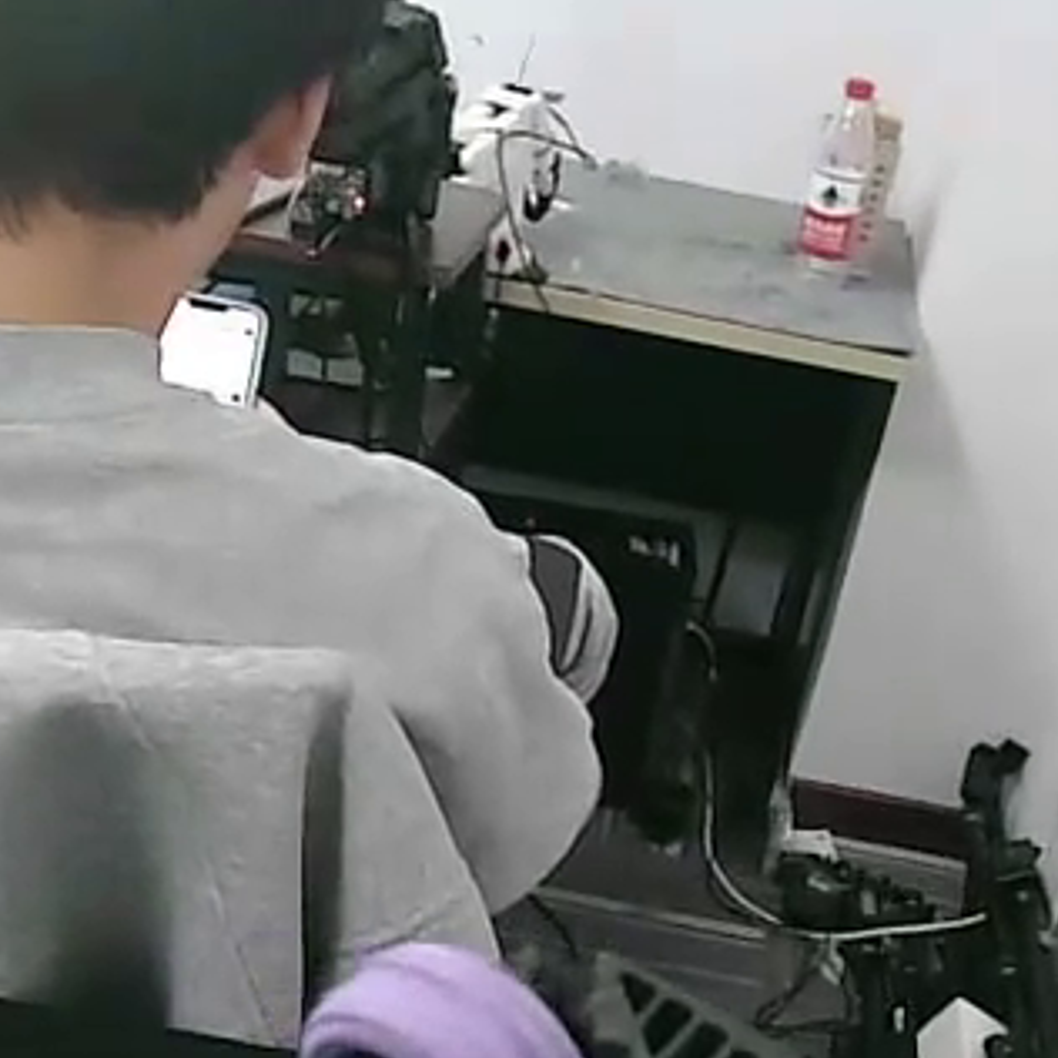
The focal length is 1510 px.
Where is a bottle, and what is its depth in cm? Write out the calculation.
Position in the image: (852, 145)
Endpoints: (822, 268), (862, 78)
Size in the image = sqrt((862 - 822)**2 + (268 - 78)**2) = 194 px
Physical size ~ 20.8 cm
Depth = focal length * physical size / size in the image = 1510 * 20.8 / 194 = 161.9 cm
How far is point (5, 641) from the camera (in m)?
0.510
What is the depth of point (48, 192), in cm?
53.0
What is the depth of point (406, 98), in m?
1.136
